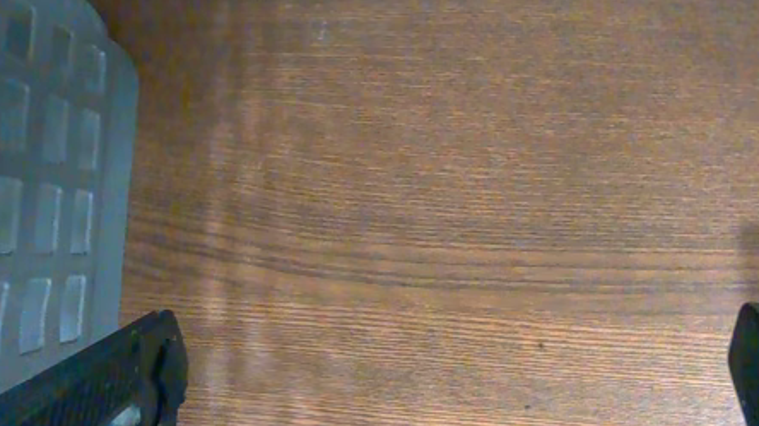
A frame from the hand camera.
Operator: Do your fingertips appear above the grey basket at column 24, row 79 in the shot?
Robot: no
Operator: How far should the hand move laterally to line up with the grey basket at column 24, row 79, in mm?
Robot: left 171mm
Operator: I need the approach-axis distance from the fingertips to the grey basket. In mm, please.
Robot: 133mm
